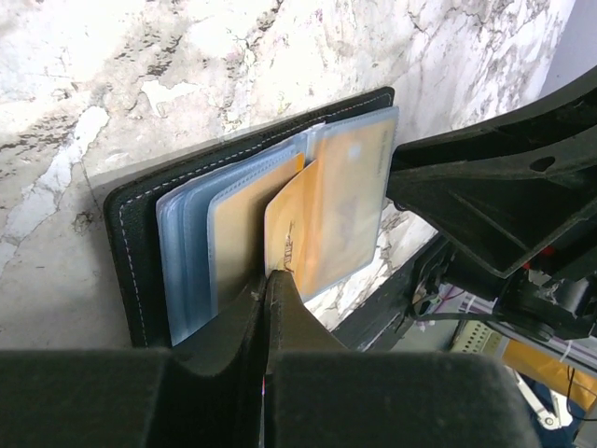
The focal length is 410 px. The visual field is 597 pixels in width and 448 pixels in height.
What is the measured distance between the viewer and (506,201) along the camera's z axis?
0.192 m

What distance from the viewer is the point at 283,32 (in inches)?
5.21

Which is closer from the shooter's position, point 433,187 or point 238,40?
point 238,40

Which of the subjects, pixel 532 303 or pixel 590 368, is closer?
pixel 532 303

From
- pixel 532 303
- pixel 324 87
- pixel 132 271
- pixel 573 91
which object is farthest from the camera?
pixel 532 303

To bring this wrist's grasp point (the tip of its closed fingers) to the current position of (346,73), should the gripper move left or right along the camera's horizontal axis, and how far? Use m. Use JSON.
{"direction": "right", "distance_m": 0.031}

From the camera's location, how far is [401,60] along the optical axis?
8.14 inches

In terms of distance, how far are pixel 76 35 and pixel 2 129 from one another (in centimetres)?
2.5

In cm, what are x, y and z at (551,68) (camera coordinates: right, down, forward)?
(36.2, -22.2, 58.2)

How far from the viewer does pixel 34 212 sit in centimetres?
9.1

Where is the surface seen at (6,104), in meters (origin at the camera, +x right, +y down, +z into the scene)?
(-0.058, -0.024, 0.079)

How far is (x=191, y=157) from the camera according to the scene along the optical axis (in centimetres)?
12.2

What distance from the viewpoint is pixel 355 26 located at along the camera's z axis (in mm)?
164

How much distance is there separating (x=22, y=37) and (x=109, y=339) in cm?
8.6

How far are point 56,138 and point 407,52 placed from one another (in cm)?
17.6

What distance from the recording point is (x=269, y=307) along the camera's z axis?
0.345ft

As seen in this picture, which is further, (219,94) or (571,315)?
(571,315)

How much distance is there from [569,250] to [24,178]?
21.5 cm

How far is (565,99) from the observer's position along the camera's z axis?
0.187 m

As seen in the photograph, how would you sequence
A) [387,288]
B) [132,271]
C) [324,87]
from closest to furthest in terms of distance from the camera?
[132,271]
[324,87]
[387,288]

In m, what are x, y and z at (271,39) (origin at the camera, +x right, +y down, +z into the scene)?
(-0.009, -0.059, 0.130)

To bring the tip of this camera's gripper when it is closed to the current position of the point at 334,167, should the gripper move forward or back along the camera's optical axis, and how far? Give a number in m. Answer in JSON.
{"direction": "forward", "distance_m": 0.027}

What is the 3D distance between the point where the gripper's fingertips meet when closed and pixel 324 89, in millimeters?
79

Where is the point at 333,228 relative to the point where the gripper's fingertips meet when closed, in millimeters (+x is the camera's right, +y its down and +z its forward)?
(27, -18, 46)

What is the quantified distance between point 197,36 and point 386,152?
11.9cm

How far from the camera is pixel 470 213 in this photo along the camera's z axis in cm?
20.6

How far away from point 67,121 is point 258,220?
68 mm
